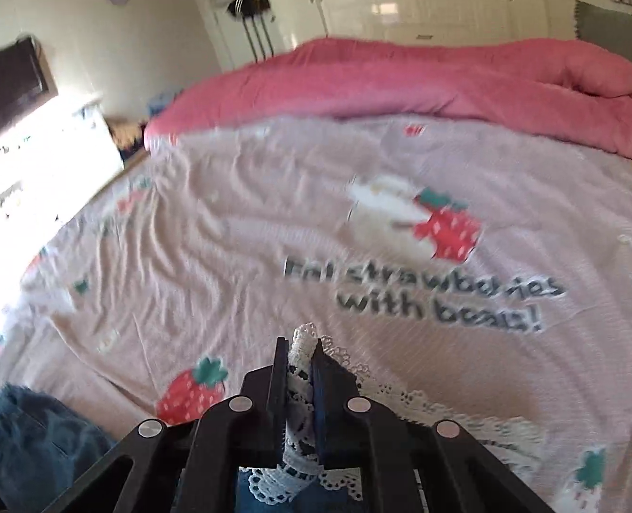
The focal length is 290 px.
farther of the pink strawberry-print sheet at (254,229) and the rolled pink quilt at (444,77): the rolled pink quilt
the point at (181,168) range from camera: 550 mm
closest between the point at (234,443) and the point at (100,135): the point at (234,443)
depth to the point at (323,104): 530 mm
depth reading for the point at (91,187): 1233 mm
